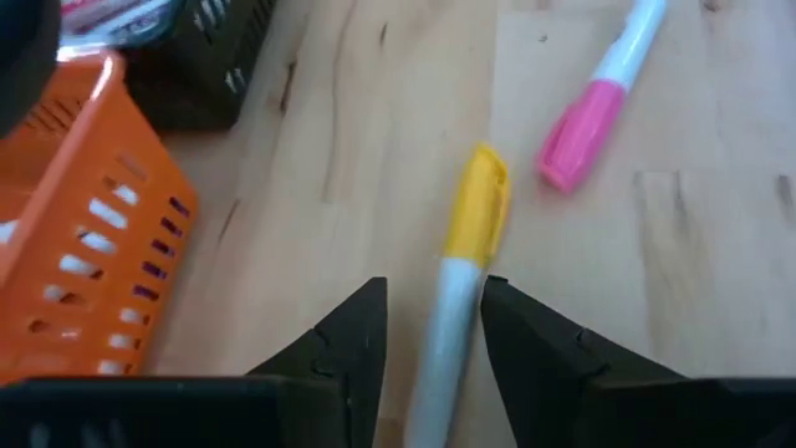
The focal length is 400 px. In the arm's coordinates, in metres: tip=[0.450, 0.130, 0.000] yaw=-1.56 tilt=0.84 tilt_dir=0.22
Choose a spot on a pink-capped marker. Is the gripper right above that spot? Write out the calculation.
Pink-capped marker: pixel (581, 130)
Spot straight below the gripper: (437, 298)
Gap right in the picture ≈ 0.047 m
Gap up in the picture ≈ 0.049 m
Picture right, in the arm's axes = (cos(yaw), sin(yaw)) = (cos(-1.56), sin(-1.56)) = (0.011, -1.000)
Picture up, in the arm's axes = (-sin(yaw), cos(yaw)) = (1.000, 0.011)
Move = gap right × picture right + gap up × picture up = 0.047 × (0.011, -1.000) + 0.049 × (1.000, 0.011) = (0.050, -0.046) m
Goal = tip + move = (0.450, 0.130) + (0.050, -0.046) = (0.500, 0.084) m
Length of the move = √(0.050² + (-0.046)²) = 0.068 m
Lined up (within 0.02 m)? 0.068 ≥ 0.02, so no
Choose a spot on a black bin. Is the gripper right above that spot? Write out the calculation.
Black bin: pixel (192, 57)
Spot straight below the gripper: (437, 298)
Gap right in the picture ≈ -0.066 m
Gap up in the picture ≈ 0.069 m
Picture right, in the arm's axes = (cos(yaw), sin(yaw)) = (cos(-1.56), sin(-1.56)) = (0.011, -1.000)
Picture up, in the arm's axes = (-sin(yaw), cos(yaw)) = (1.000, 0.011)
Move = gap right × picture right + gap up × picture up = -0.066 × (0.011, -1.000) + 0.069 × (1.000, 0.011) = (0.068, 0.067) m
Goal = tip + move = (0.450, 0.130) + (0.068, 0.067) = (0.518, 0.197) m
Length of the move = √(0.068² + 0.067²) = 0.095 m
Lined up (within 0.02 m)? 0.095 ≥ 0.02, so no
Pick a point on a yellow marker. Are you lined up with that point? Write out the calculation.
Yellow marker: pixel (485, 188)
Spot straight below the gripper: (437, 298)
Gap right in the picture ≈ 0.016 m
Gap up in the picture ≈ 0.031 m
Picture right, in the arm's axes = (cos(yaw), sin(yaw)) = (cos(-1.56), sin(-1.56)) = (0.011, -1.000)
Picture up, in the arm's axes = (-sin(yaw), cos(yaw)) = (1.000, 0.011)
Move = gap right × picture right + gap up × picture up = 0.016 × (0.011, -1.000) + 0.031 × (1.000, 0.011) = (0.031, -0.016) m
Goal = tip + move = (0.450, 0.130) + (0.031, -0.016) = (0.481, 0.114) m
Length of the move = √(0.031² + (-0.016)²) = 0.035 m
Lined up (within 0.02 m)? 0.035 ≥ 0.02, so no
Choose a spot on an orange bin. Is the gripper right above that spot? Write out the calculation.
Orange bin: pixel (97, 194)
Spot straight below the gripper: (437, 298)
Gap right in the picture ≈ -0.073 m
Gap up in the picture ≈ 0.017 m
Picture right, in the arm's axes = (cos(yaw), sin(yaw)) = (cos(-1.56), sin(-1.56)) = (0.011, -1.000)
Picture up, in the arm's axes = (-sin(yaw), cos(yaw)) = (1.000, 0.011)
Move = gap right × picture right + gap up × picture up = -0.073 × (0.011, -1.000) + 0.017 × (1.000, 0.011) = (0.016, 0.073) m
Goal = tip + move = (0.450, 0.130) + (0.016, 0.073) = (0.466, 0.203) m
Length of the move = √(0.016² + 0.073²) = 0.075 m
Lined up (within 0.02 m)? 0.075 ≥ 0.02, so no
